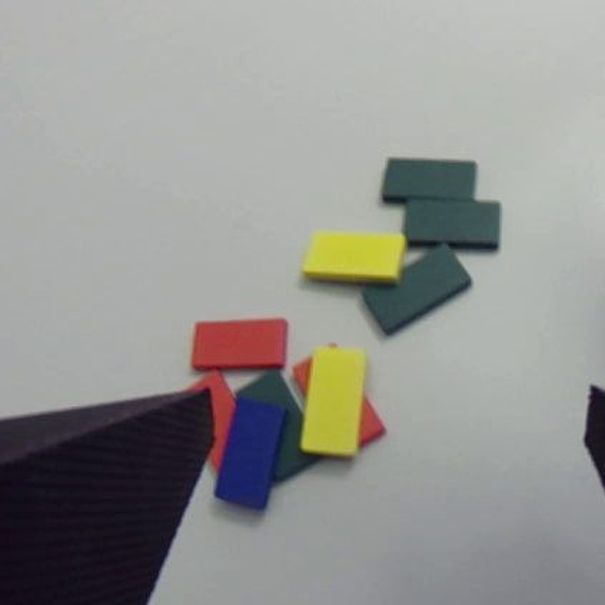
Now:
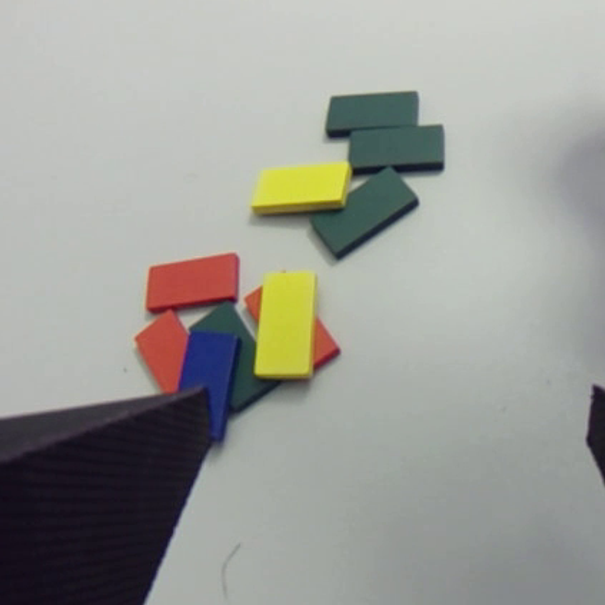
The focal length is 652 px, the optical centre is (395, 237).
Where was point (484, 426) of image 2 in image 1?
[519, 516]
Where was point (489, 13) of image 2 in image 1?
[553, 82]
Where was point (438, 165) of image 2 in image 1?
[493, 245]
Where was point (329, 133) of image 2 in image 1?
[385, 198]
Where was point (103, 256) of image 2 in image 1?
[146, 304]
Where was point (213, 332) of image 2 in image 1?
[260, 401]
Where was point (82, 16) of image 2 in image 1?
[129, 34]
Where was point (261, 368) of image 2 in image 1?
[307, 443]
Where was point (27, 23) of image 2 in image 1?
[71, 33]
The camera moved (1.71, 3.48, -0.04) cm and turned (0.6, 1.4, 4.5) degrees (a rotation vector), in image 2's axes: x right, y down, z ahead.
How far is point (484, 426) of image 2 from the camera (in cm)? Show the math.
Match in image 1: (519, 516)
Lens distortion: too large to triangulate
Estimated depth ≈ 22.4 cm
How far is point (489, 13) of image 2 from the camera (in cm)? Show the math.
Match in image 1: (553, 82)
Lens distortion: too large to triangulate
Estimated depth ≈ 32.3 cm
